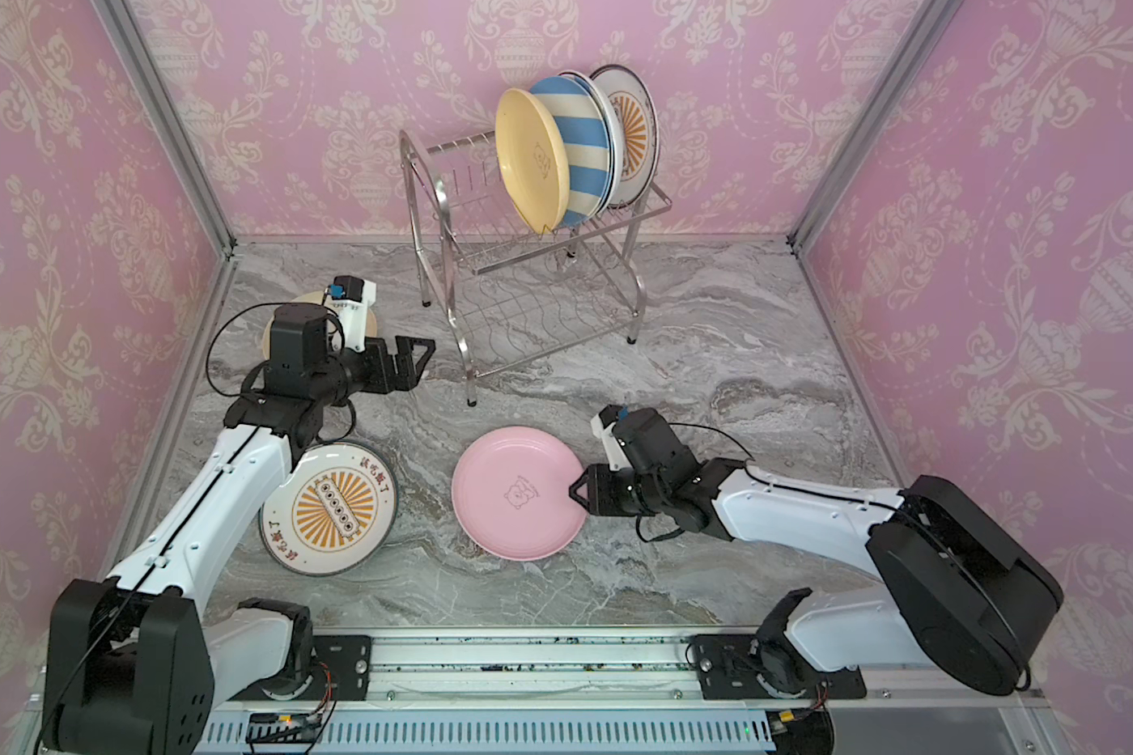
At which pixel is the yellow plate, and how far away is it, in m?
(532, 168), 0.860 m
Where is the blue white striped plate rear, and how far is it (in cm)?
(590, 154), 79.0 cm
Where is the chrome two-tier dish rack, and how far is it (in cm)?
(511, 295), 107.6 cm
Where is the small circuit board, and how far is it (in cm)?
(264, 726), 74.5 cm
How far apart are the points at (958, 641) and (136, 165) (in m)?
1.148
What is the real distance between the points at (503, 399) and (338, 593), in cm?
37.7
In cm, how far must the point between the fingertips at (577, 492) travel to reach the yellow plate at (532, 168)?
47.8
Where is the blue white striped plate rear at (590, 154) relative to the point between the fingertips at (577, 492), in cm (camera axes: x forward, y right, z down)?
-9.9, 0.1, -47.7
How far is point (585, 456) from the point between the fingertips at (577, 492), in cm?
6.9
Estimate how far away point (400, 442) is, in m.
0.957
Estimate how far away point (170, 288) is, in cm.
107.8
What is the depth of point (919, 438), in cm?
94.7
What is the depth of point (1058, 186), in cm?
72.3
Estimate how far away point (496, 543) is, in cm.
84.6
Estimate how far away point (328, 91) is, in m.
1.015
